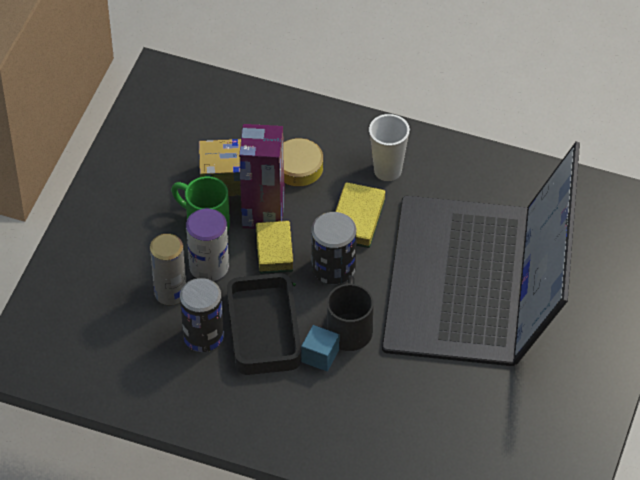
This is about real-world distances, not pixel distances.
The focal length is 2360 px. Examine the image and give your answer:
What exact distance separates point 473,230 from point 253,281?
1.273 feet

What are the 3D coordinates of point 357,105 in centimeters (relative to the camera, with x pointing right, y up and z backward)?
(6.6, 23.8, -417.3)

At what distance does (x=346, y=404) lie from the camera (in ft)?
12.441

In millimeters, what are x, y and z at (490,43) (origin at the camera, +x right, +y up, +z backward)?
(396, 457, -5486)

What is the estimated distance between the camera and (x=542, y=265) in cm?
383.2

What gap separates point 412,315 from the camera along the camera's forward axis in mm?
3883

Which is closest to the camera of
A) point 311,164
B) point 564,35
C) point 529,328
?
point 529,328

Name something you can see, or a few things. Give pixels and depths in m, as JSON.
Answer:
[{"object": "cup", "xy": [388, 145], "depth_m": 3.977}, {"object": "sponge", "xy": [362, 210], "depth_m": 3.996}]

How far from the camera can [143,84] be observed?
420.3 centimetres

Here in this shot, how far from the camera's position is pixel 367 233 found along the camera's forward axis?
3966mm

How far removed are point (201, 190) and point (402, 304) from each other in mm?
398

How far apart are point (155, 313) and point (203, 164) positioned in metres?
0.281

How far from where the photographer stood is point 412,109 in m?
5.365

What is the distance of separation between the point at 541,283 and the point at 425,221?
283 mm

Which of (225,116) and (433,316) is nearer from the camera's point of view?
(433,316)

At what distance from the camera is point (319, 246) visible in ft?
12.670

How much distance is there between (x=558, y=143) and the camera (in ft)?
17.402
